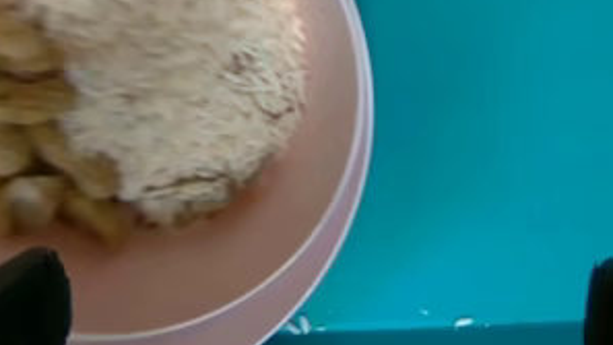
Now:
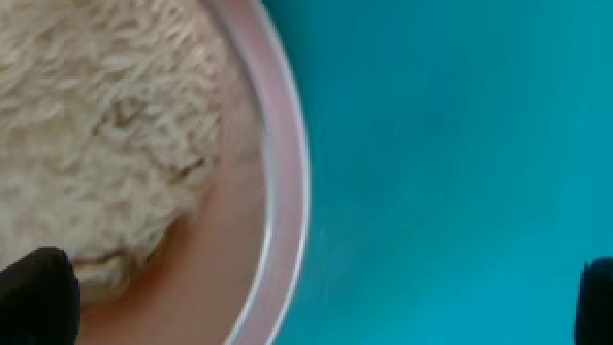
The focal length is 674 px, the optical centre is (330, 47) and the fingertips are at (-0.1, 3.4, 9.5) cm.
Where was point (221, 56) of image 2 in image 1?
[311, 29]
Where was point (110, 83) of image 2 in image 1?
[233, 40]
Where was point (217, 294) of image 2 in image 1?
[296, 215]
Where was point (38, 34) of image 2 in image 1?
[184, 0]
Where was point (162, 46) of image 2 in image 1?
[270, 16]
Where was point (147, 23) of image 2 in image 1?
out of view
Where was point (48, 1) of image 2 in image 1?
out of view
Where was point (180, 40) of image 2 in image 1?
[284, 13]
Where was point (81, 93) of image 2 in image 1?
[212, 46]
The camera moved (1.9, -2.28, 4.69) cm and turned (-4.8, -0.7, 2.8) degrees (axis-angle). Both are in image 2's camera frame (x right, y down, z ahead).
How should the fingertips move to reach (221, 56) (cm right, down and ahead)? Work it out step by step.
Same point in image 1: (311, 29)
Lens distortion: small
Without the rotation = (311, 29) rotated by (4.8, 0.7, -2.8) degrees = (317, -27)
Shift in x = 317 - 221 = 96 px
Pixels from centre = 317 - 330 = -13 px
Depth = (focal length * move right - pixels from centre * move ahead) / shift = (674 * 1.9 - (-13) * 4.69) / 96 = (1280.6 - (-60.97)) / 96 = 1341.57 / 96 = 14.0 cm
Right of the camera = (x - centre x) * depth / focal length = (221 - 330) * 14.0 / 674 = -2.3 cm
Down from the camera = (y - centre y) * depth / focal length = (56 - 47) * 14.0 / 674 = 0.2 cm
Offset = (right, down, depth) - fingertips = (-2.3, 0.2, 14.0) - (-0.1, 3.4, 9.5) = (-2.2, -3.2, 4.5) cm
Would closing now pinch that exact spot? no
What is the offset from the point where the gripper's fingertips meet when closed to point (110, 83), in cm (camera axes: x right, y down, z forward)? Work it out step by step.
Same point in image 1: (233, 40)
Lens distortion: small
Without the rotation = (233, 40) rotated by (4.8, 0.7, -2.8) degrees = (239, -12)
Shift in x = 239 - 110 = 129 px
Pixels from centre = 239 - 330 = -91 px
Depth = (focal length * move right - pixels from centre * move ahead) / shift = (674 * 1.9 - (-91) * 4.69) / 129 = (1280.6 - (-426.79)) / 129 = 1707.39 / 129 = 13.2 cm
Right of the camera = (x - centre x) * depth / focal length = (110 - 330) * 13.2 / 674 = -4.3 cm
Down from the camera = (y - centre y) * depth / focal length = (83 - 47) * 13.2 / 674 = 0.7 cm
Offset = (right, down, depth) - fingertips = (-4.3, 0.7, 13.2) - (-0.1, 3.4, 9.5) = (-4.2, -2.7, 3.7) cm
Would closing now pinch that exact spot? no
